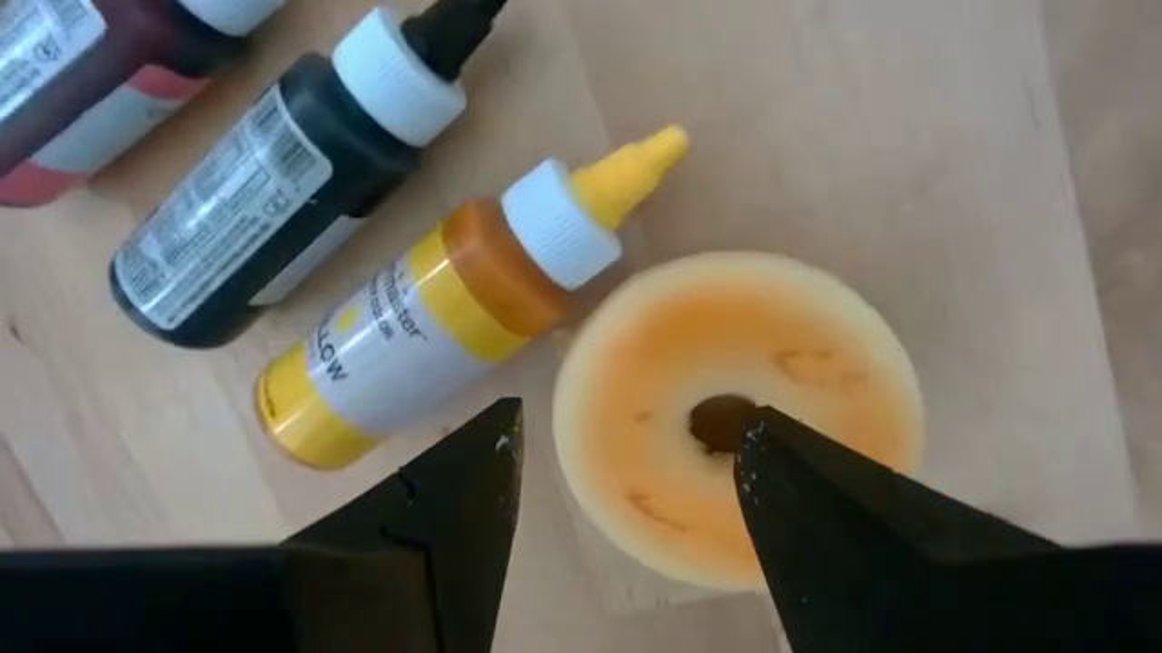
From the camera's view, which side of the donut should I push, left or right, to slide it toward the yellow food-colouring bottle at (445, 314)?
Right.
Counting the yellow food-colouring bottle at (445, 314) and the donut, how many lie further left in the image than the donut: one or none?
One.
